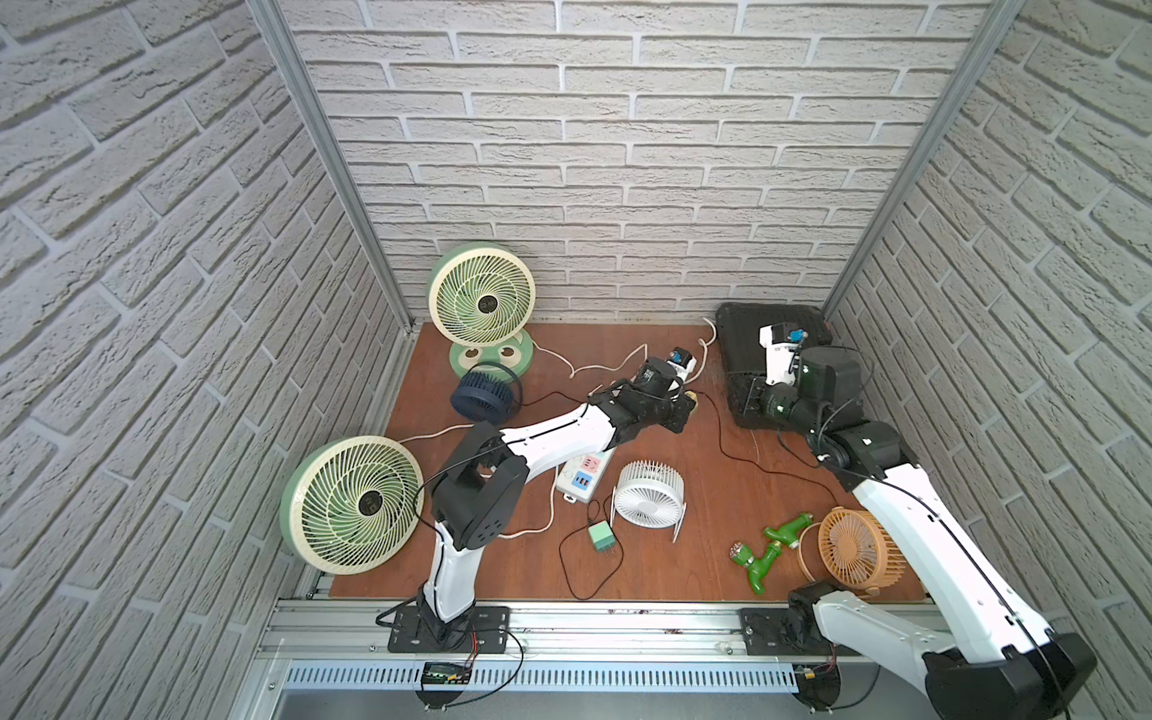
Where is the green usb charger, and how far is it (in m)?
(602, 530), 0.850 m
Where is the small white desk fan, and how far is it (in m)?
(650, 493), 0.787 m
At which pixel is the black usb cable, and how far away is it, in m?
(588, 527), 0.849 m
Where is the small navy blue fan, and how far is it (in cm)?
(477, 398), 92.0 cm
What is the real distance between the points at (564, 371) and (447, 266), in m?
0.381
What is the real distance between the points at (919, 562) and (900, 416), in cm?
60.4
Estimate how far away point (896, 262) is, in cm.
96.9
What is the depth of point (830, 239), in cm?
106.1
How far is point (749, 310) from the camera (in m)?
1.171
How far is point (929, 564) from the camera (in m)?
0.441
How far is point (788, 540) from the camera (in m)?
0.839
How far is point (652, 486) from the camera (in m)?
0.789
